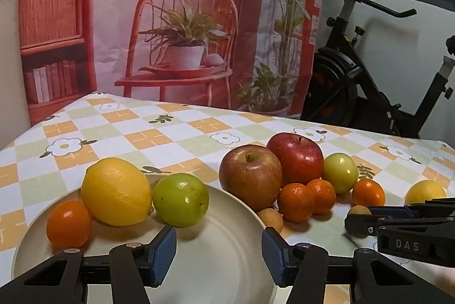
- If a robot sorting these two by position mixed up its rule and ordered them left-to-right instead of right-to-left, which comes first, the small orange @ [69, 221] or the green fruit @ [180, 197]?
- the small orange
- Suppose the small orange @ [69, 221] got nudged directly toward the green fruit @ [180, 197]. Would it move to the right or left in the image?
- right
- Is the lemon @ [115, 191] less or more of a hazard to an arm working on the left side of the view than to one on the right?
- more
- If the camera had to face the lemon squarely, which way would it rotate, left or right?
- left
